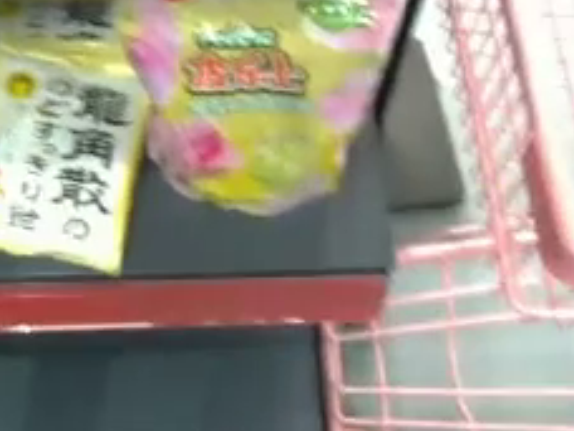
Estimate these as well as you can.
What depth would a depth sensor at the camera report for the green-pink bag at 255,61 (meters)? Number only. 0.539
Can you see a yellow bag? (yes/no) Yes.
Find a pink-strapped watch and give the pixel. No pink-strapped watch in view.
